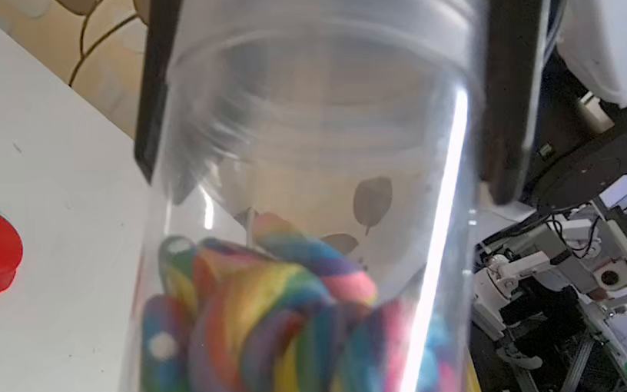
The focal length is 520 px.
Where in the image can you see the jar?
[315,200]

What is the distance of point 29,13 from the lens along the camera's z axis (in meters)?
0.675

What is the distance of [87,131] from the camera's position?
62.5 cm

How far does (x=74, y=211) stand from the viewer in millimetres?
524

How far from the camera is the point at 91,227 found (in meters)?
0.527

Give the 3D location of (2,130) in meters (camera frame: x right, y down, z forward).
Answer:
(-0.334, -0.067, 0.512)

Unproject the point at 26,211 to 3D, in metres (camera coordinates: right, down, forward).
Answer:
(-0.285, 0.014, 0.470)

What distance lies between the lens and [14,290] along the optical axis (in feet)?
1.330

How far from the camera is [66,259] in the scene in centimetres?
47.4

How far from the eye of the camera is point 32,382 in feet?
1.203

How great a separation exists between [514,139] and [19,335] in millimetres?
412

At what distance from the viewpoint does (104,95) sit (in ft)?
2.414
